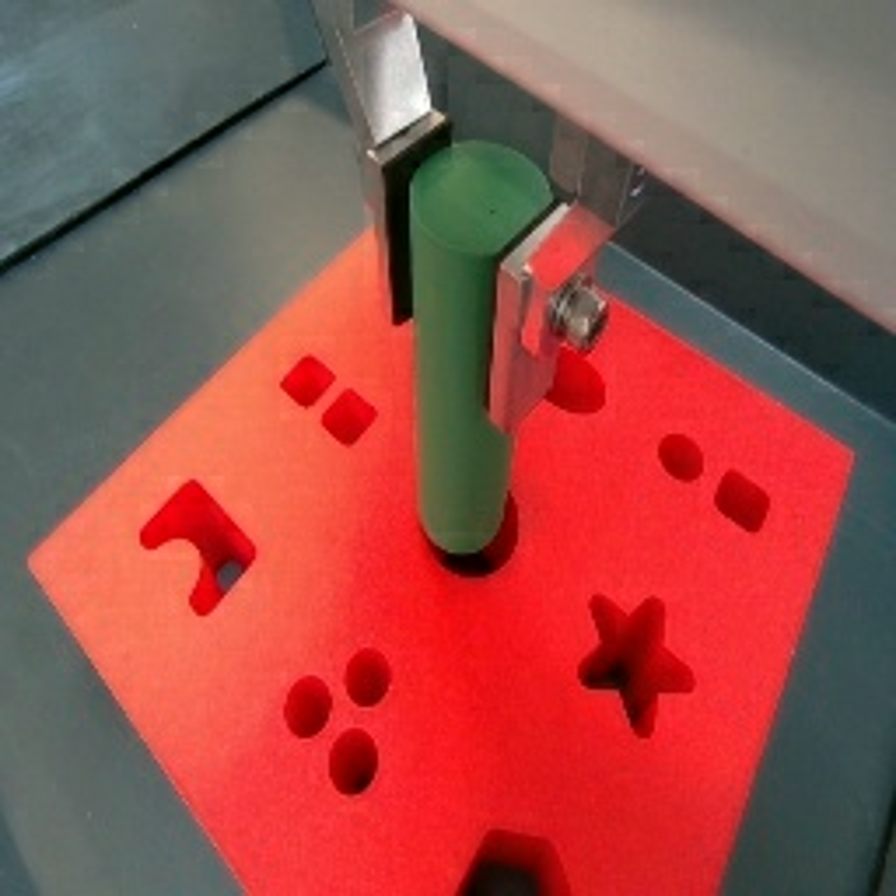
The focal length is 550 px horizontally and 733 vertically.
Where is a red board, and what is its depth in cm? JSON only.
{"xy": [355, 715], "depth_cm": 17.3}
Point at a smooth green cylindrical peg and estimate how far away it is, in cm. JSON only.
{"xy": [470, 204], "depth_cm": 12.4}
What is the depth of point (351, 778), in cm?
18.1
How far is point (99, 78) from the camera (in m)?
0.38
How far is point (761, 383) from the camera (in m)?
0.30
